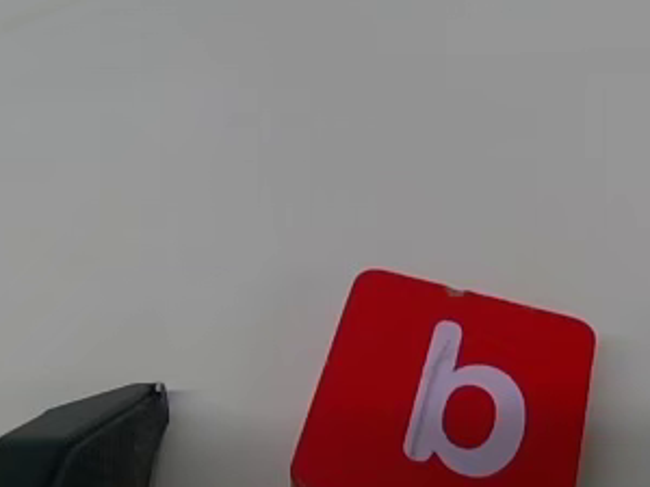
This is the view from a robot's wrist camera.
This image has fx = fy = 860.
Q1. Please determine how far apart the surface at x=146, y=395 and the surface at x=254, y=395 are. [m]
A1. approx 0.021 m

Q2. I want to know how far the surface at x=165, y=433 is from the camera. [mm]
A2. 111 mm or so.

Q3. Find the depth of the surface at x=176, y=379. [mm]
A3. Approximately 117 mm.

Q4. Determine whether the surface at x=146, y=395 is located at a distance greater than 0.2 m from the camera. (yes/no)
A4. no

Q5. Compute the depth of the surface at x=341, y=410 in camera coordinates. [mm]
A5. Maybe 102 mm.

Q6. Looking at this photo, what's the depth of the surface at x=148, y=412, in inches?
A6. Approximately 3.8 in.

